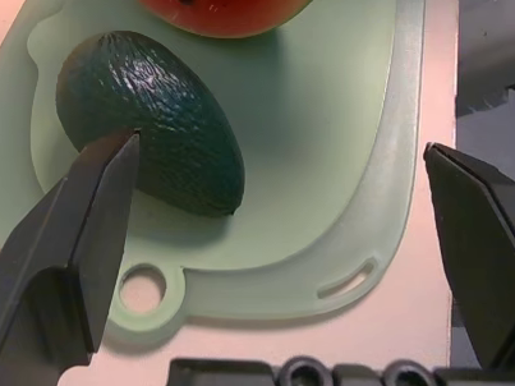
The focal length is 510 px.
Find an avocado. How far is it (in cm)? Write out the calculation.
Pixel: (120, 81)
Opposite edges: (66, 62), (243, 176)
Apparent size = sqrt((243 - 66)^2 + (176 - 62)^2) = 211 px
Physical size: about 7.9 cm
Depth = focal length * physical size / apparent size = 510 * 7.9 / 211 = 19.1 cm
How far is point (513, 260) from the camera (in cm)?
8.5
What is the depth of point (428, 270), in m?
0.199
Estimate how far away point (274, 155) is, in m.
0.224
